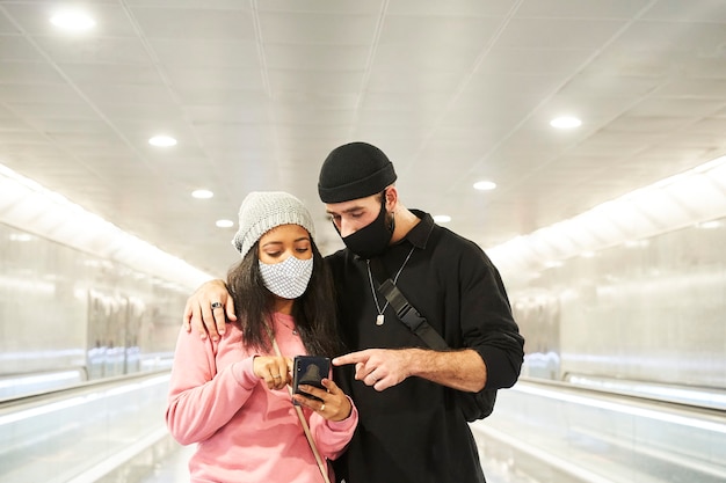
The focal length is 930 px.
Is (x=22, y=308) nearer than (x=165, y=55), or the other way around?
(x=165, y=55)

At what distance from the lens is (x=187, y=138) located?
11430mm

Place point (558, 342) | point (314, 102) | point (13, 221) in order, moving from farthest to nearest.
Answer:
1. point (558, 342)
2. point (13, 221)
3. point (314, 102)

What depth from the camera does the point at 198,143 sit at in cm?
1173

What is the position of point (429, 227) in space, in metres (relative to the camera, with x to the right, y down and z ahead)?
(0.25, -0.05, 3.42)

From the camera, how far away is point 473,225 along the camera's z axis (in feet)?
66.6

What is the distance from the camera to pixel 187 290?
36.7m

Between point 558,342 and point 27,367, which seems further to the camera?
point 558,342

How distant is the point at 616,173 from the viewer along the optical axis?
13766 mm

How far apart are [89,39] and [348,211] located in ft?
16.7

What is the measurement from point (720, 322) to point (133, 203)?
10189 mm

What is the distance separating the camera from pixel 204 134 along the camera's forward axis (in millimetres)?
11219

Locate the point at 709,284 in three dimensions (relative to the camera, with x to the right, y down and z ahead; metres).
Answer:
(5.12, 0.63, 13.73)

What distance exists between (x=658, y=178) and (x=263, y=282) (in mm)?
12149

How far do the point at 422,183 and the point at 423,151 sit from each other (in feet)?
8.29

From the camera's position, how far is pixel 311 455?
10.2 feet

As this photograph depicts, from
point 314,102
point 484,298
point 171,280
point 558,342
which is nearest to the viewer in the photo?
point 484,298

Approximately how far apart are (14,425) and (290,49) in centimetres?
505

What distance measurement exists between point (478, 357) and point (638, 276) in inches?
564

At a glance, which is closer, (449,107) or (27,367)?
(449,107)

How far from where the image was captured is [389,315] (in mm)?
3332

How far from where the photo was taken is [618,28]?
730 centimetres

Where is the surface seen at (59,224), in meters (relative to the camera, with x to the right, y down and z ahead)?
(-5.84, -0.34, 17.89)
